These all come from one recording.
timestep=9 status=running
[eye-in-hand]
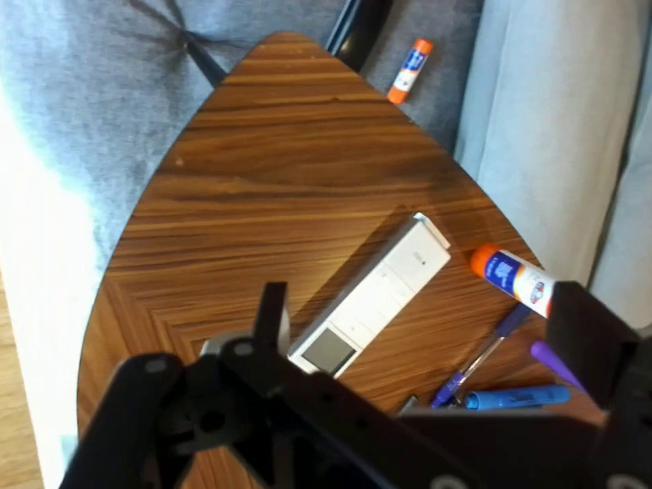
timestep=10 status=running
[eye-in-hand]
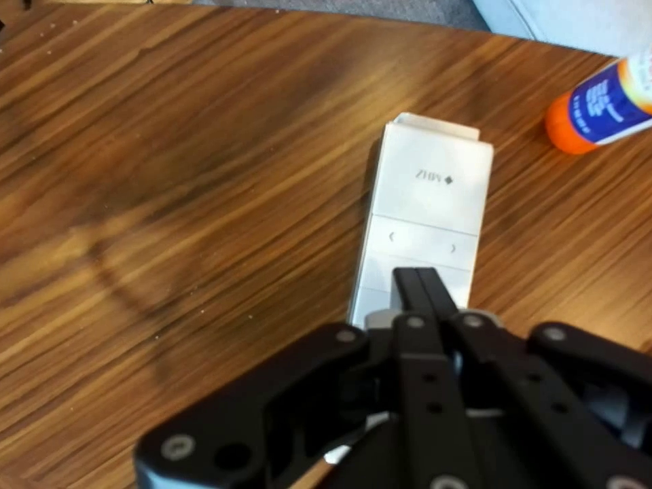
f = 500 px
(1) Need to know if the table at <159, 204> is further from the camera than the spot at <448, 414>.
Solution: Yes.
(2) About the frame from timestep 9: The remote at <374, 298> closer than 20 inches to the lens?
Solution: Yes.
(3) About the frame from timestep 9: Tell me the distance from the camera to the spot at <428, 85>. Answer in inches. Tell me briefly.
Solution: 33.1 inches from the camera.
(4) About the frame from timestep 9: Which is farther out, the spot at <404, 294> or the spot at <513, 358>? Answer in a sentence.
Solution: The spot at <513, 358> is more distant.
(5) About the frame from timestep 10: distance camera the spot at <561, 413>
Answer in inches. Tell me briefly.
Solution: Close to 3.4 inches.
